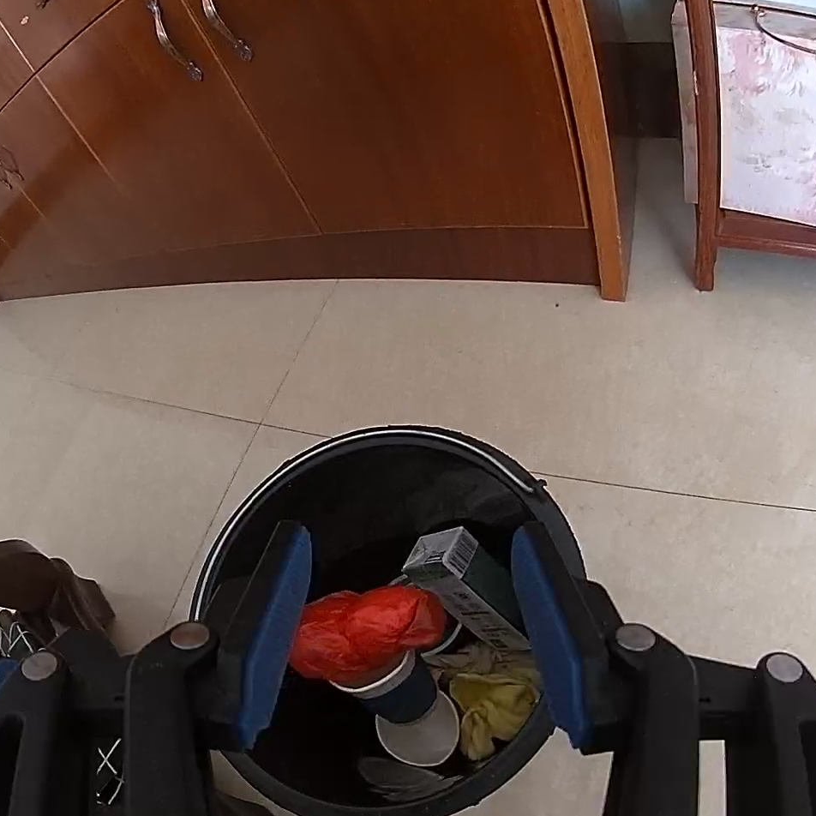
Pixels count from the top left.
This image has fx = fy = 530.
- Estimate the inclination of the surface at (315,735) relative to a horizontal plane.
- approx. 82 degrees
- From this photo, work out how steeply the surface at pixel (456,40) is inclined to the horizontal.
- approx. 90 degrees
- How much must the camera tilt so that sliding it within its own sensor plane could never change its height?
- approx. 39 degrees
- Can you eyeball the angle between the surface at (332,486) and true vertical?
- approx. 4 degrees
